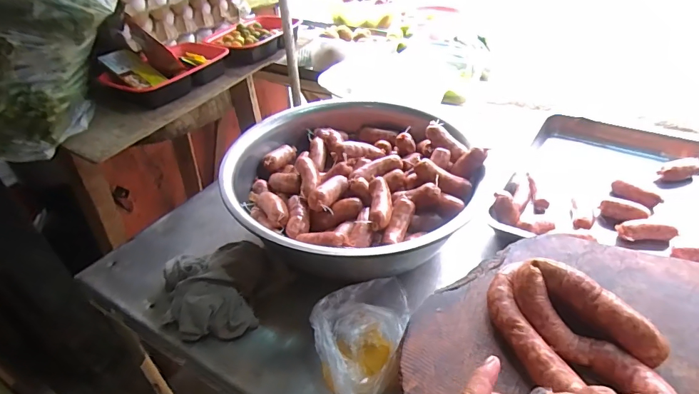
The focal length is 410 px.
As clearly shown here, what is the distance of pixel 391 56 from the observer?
1110mm

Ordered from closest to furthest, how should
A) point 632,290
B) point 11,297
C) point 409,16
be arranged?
point 632,290, point 11,297, point 409,16

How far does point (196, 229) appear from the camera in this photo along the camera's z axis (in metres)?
0.644

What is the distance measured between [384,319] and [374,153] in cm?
25.7

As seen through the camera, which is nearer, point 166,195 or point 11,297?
point 11,297

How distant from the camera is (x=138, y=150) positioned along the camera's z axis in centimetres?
113.8

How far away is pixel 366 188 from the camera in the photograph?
554mm

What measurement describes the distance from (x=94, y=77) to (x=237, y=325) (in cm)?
51.9

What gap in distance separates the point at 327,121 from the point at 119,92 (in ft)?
1.165

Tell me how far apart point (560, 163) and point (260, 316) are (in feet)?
1.912

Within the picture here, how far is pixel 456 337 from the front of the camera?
381 mm

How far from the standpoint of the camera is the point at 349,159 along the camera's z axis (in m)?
0.615

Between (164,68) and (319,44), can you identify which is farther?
(319,44)

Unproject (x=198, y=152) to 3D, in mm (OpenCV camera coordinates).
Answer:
(-502, -148, 1374)

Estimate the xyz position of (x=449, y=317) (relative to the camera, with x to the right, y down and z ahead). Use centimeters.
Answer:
(9.6, 11.7, 39.8)

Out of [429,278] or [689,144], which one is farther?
[689,144]

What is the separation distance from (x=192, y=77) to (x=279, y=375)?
0.539m

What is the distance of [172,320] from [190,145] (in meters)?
0.821

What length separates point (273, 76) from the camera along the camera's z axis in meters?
1.157

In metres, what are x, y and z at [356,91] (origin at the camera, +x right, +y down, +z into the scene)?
(0.015, -0.239, 0.931)

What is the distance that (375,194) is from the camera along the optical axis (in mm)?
533

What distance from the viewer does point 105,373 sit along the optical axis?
3.831ft

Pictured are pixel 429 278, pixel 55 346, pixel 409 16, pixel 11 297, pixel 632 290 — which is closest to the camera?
pixel 632 290
